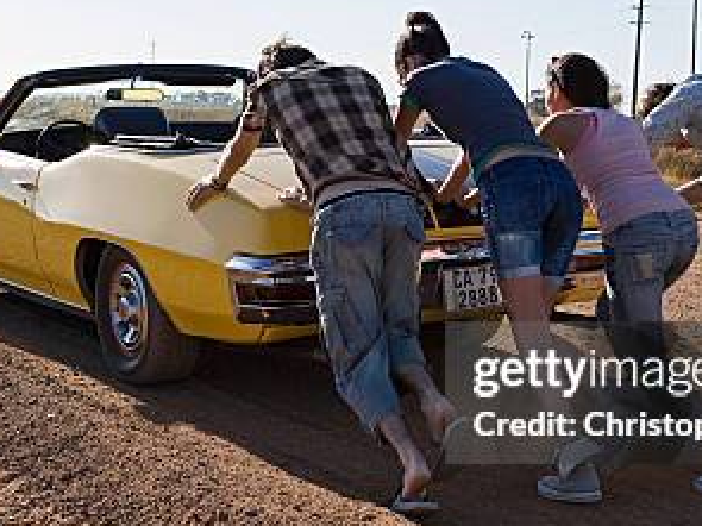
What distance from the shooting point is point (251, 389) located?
5.85m

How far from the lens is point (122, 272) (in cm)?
568

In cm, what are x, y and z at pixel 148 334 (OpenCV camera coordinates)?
(-88, 31, 559)

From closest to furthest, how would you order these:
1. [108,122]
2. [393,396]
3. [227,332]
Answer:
[393,396]
[227,332]
[108,122]

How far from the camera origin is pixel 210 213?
507 centimetres

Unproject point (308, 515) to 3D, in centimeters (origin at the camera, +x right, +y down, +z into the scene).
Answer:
(-14, 82, 421)

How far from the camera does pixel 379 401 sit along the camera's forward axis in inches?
170

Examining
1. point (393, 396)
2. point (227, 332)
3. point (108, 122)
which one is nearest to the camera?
point (393, 396)

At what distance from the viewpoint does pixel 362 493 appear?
14.7ft

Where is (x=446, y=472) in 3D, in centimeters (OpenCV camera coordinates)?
(33, 73, 457)

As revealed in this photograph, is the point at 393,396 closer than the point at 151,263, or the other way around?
the point at 393,396

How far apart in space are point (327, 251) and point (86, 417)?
59.7 inches

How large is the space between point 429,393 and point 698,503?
1.00 meters

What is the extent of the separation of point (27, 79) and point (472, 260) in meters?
2.96

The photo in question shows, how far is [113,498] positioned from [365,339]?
3.31ft

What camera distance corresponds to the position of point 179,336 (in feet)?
18.3

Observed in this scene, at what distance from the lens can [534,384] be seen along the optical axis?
4788 mm

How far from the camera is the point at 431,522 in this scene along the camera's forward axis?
4.20 metres

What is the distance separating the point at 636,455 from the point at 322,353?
1989 mm

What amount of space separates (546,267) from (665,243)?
415 mm

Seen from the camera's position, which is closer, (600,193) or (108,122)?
(600,193)

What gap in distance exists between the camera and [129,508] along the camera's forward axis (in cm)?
427
